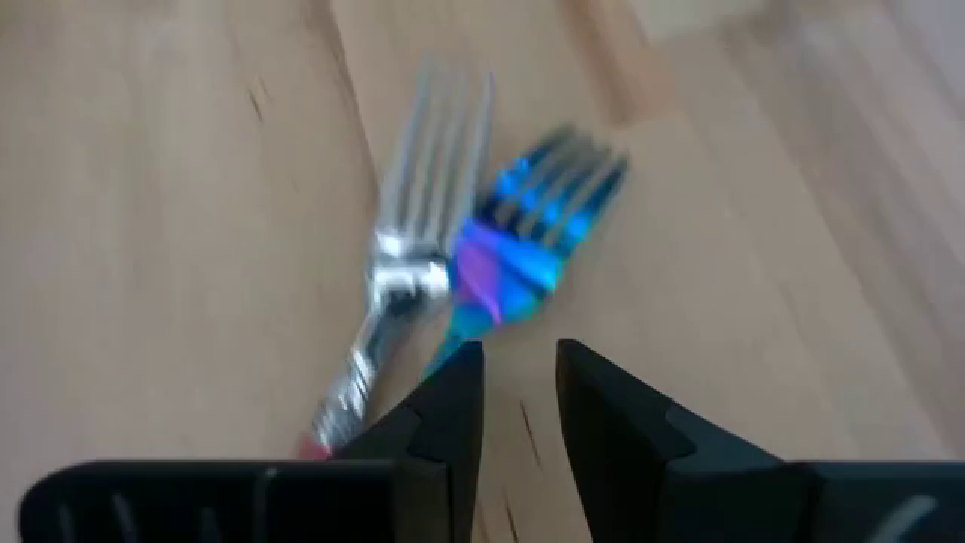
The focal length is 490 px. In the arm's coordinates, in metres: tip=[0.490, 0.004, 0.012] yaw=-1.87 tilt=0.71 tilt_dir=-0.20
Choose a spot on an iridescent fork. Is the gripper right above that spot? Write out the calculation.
Iridescent fork: pixel (522, 249)
Going straight down, the gripper lands at: (525, 366)
Offset right in the picture ≈ 0.000 m
Offset up in the picture ≈ 0.025 m
Picture right, in the arm's axes = (cos(yaw), sin(yaw)) = (cos(-1.87), sin(-1.87)) = (-0.295, -0.956)
Picture up, in the arm's axes = (-sin(yaw), cos(yaw)) = (0.956, -0.295)
Move = offset right × picture right + offset up × picture up = 0.000 × (-0.295, -0.956) + 0.025 × (0.956, -0.295) = (0.024, -0.007) m
New position = tip + move = (0.490, 0.004) + (0.024, -0.007) = (0.514, -0.003) m
Distance to move = √(0.024² + (-0.007)²) = 0.025 m
Lined up (within 0.02 m)? 0.025 ≥ 0.02, so no
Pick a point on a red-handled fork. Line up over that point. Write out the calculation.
Red-handled fork: pixel (397, 287)
Going straight down, the gripper lands at: (525, 366)
Offset right in the picture ≈ -0.031 m
Offset up in the picture ≈ 0.019 m
Picture right, in the arm's axes = (cos(yaw), sin(yaw)) = (cos(-1.87), sin(-1.87)) = (-0.295, -0.956)
Picture up, in the arm's axes = (-sin(yaw), cos(yaw)) = (0.956, -0.295)
Move = offset right × picture right + offset up × picture up = -0.031 × (-0.295, -0.956) + 0.019 × (0.956, -0.295) = (0.027, 0.024) m
New position = tip + move = (0.490, 0.004) + (0.027, 0.024) = (0.517, 0.028) m
Distance to move = √(0.027² + 0.024²) = 0.036 m
Lined up before the move (within 0.02 m)? 0.036 ≥ 0.02, so no
